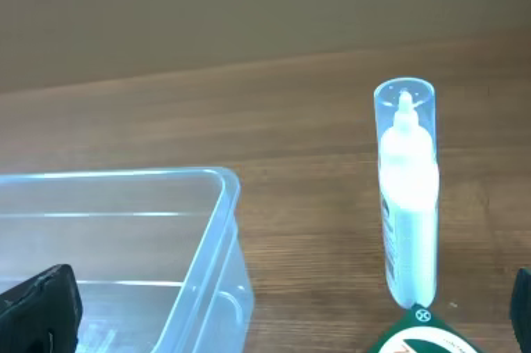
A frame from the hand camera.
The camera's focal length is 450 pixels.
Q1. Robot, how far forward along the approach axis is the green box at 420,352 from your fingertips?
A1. It's 8.4 cm.

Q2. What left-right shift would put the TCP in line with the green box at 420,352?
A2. Just about 5.6 cm right.

